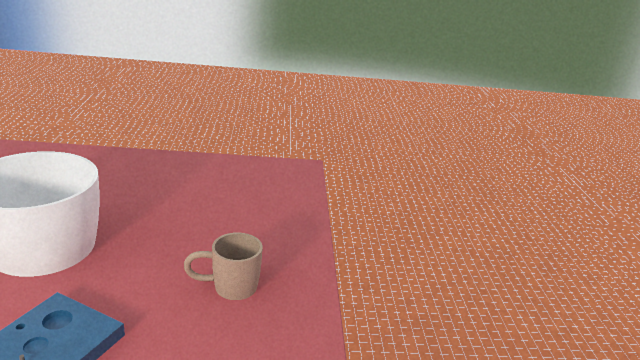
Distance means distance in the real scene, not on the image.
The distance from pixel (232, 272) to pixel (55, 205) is 265 mm.
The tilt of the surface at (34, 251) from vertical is 9 deg.
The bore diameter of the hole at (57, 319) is 36 mm.
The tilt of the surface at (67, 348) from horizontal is 0 deg.
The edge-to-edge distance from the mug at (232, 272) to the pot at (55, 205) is 166 mm.
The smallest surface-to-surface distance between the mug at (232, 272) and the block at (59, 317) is 117 mm.
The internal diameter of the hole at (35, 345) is 28 mm.
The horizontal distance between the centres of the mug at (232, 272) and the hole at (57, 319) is 247 mm.
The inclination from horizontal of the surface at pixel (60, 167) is 87 deg.
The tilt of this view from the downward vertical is 62 deg.
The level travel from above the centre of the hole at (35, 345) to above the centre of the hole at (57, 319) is 46 mm.
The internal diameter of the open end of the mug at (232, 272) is 66 mm.
